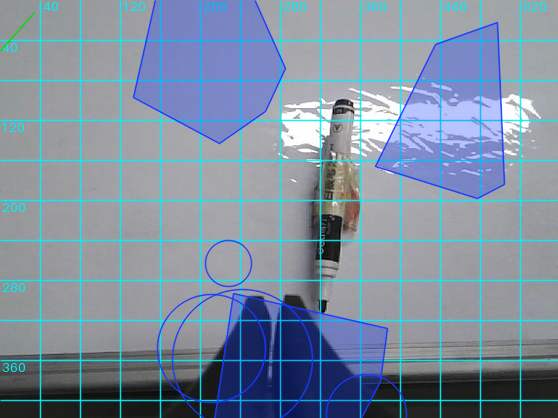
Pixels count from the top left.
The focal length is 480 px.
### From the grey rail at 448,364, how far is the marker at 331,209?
12 centimeters

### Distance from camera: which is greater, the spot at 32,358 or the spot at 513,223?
the spot at 513,223

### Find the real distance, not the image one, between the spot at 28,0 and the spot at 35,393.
28 centimeters

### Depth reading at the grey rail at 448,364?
29 centimeters

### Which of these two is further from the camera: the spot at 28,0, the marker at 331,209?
the spot at 28,0

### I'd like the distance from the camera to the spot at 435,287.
31 centimeters

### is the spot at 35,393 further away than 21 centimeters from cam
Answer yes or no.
yes

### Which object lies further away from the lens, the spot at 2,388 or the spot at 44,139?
the spot at 44,139

